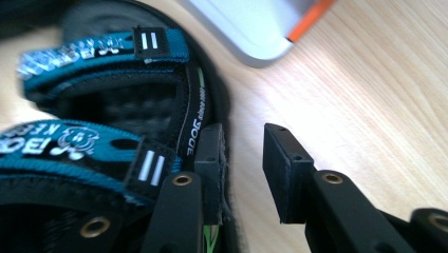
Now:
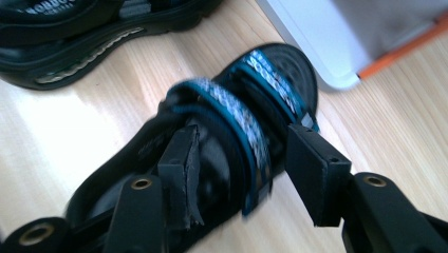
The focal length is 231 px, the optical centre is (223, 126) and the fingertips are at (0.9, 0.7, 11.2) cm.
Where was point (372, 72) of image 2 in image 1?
[304, 29]
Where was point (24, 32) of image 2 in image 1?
out of view
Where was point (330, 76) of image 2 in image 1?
[256, 48]
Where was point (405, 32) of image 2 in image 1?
out of view
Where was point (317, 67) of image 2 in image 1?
[238, 42]
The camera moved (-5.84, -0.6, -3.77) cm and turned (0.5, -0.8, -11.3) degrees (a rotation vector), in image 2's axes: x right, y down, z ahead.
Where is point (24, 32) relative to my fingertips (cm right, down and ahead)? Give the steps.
Match in image 1: out of view, so can't triangulate
Estimated depth ≈ 12.5 cm
Right of the camera ≈ -10.9 cm
Down from the camera ≈ -5.2 cm
Offset = (right, down, depth) - fingertips = (-10.9, -5.2, 12.5) - (0.9, 0.7, 11.2) = (-11.8, -5.9, 1.3) cm
Would closing now pinch that exact spot? no
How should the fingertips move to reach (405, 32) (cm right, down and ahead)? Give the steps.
Match in image 1: out of view, so can't triangulate
Estimated depth ≈ 21.8 cm
Right of the camera ≈ 17.4 cm
Down from the camera ≈ -9.0 cm
Offset = (right, down, depth) - fingertips = (17.4, -9.0, 21.8) - (0.9, 0.7, 11.2) = (16.5, -9.7, 10.6) cm
Would closing now pinch that exact spot? no
